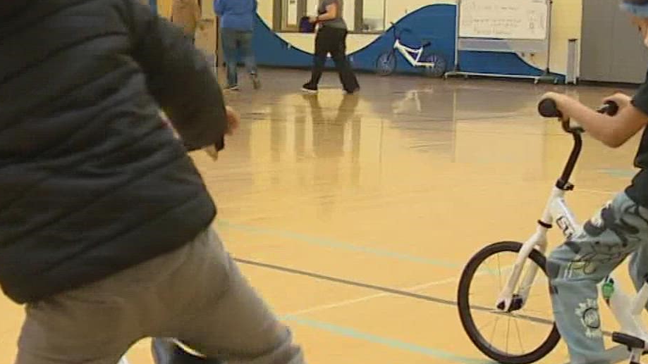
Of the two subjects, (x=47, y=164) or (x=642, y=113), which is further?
(x=642, y=113)

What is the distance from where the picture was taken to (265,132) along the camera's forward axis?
1135cm

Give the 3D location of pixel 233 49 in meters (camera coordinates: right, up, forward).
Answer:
(-1.26, 1.84, 17.13)

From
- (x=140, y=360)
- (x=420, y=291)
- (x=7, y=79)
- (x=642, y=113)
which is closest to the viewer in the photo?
(x=7, y=79)

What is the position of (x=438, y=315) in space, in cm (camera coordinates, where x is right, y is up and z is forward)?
(45, -53, 489)

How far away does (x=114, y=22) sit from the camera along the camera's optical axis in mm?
1832

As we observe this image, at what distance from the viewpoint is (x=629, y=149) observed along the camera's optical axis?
11.1 meters

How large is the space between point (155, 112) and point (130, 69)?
8cm

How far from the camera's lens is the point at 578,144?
387 centimetres

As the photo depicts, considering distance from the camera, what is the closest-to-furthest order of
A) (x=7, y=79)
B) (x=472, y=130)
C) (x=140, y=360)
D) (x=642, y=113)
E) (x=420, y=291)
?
(x=7, y=79), (x=642, y=113), (x=140, y=360), (x=420, y=291), (x=472, y=130)

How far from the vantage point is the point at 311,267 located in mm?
5663

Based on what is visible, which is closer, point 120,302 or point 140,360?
point 120,302

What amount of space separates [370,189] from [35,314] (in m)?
6.33

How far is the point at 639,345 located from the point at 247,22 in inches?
534

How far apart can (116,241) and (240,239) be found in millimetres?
4578

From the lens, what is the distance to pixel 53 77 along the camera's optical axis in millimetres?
1748

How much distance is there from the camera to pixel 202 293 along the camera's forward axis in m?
1.90

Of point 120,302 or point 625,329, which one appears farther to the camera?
point 625,329

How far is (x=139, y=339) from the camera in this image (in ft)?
6.21

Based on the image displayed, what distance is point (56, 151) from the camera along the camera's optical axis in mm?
1756

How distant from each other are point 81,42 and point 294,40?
2160 centimetres

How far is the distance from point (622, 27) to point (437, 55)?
3632mm

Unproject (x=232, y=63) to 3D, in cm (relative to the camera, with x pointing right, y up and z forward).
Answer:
(-128, 165, 1718)
